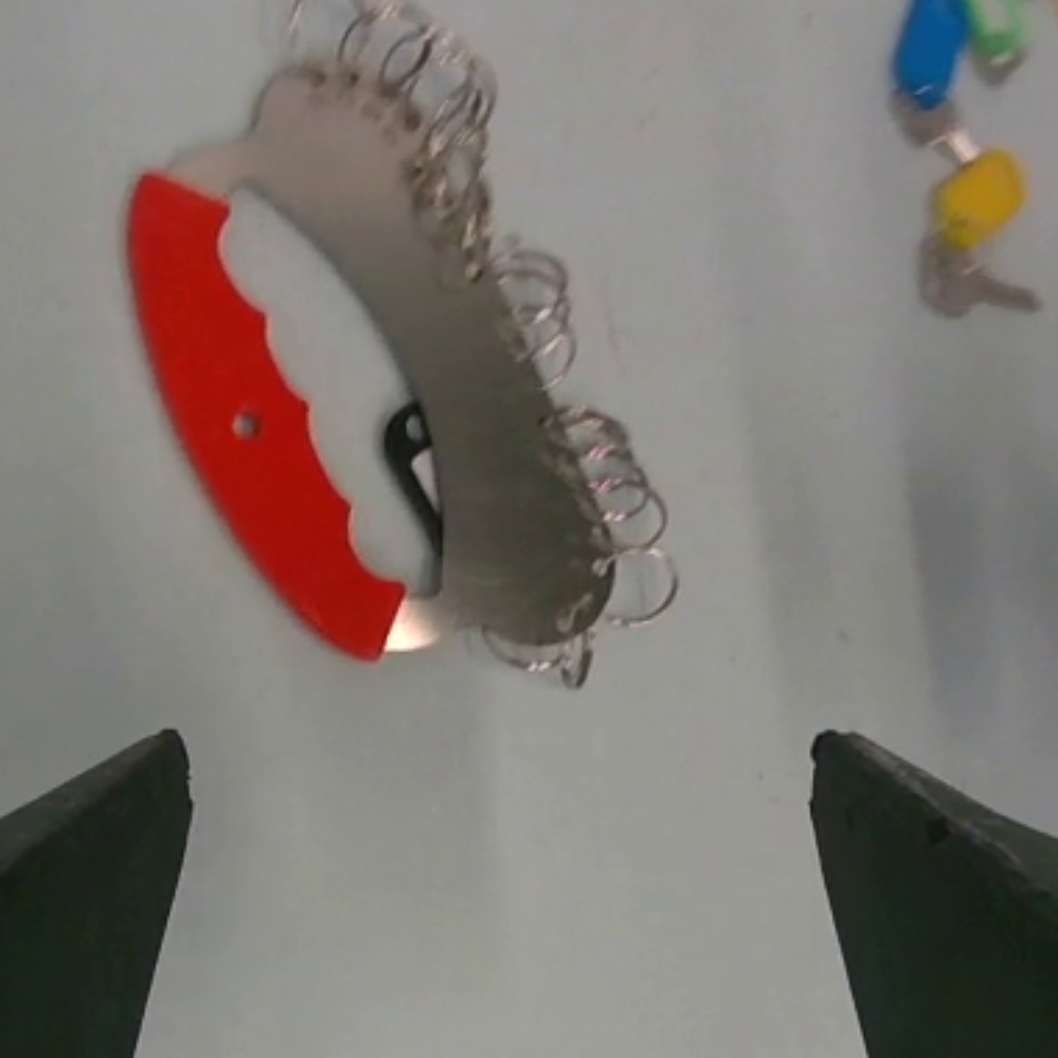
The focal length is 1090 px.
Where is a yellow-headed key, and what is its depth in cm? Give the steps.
Position in the image: (978, 199)
Endpoints: (958, 170), (999, 226)
Size in pixels = √((999 - 958)² + (226 - 170)²) = 69 px
True size ≈ 2.3 cm
Distance from the camera = focal length × true size / size in pixels = 1090 × 2.3 / 69 = 36.3 cm
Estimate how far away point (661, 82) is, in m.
0.303
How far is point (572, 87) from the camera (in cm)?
29.0
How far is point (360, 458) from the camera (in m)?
0.256
